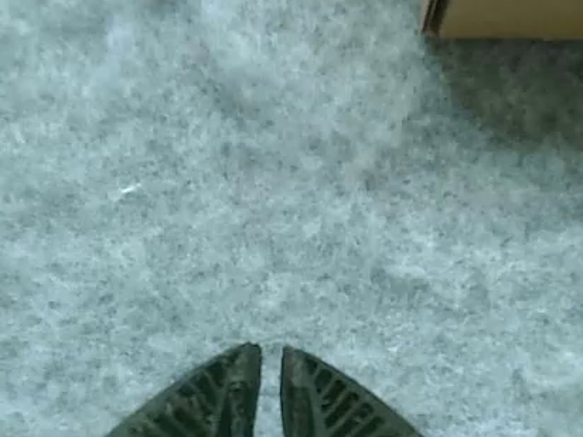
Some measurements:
**Question:** Check: the spot at (x=269, y=284) nearer than 29cm to camera? Answer yes or no.
**Answer:** Yes

**Question:** Less than 29cm between the lens and the spot at (x=524, y=68)? Answer yes or no.
**Answer:** Yes

**Question:** Length of the straight line joining the spot at (x=470, y=48) and the spot at (x=177, y=64), in cm? Use a full sentence.
**Answer:** The actual distance between the spot at (x=470, y=48) and the spot at (x=177, y=64) is close to 7cm.

**Question:** So is the spot at (x=470, y=48) further from the camera than 22cm, would you say? Answer yes or no.
**Answer:** No

**Question:** distance camera the spot at (x=268, y=14)
I need it in cm. Use a full sentence.
**Answer:** The spot at (x=268, y=14) appears at a camera distance of 15cm.

**Question:** How far back from the lens is the spot at (x=177, y=64), in cm? Use a full sentence.
**Answer:** Along the camera's viewing axis, the spot at (x=177, y=64) is 15cm out.

**Question:** Next, the distance between the spot at (x=200, y=51) and the spot at (x=524, y=68). I need it in cm. Use a full sentence.
**Answer:** The estimated distance from the spot at (x=524, y=68) to the spot at (x=200, y=51) is 7cm.

**Question:** camera to the spot at (x=374, y=6) distance pls
I need it in cm. Use a full sentence.
**Answer:** The camera's distance to the spot at (x=374, y=6) comes out to 15cm.

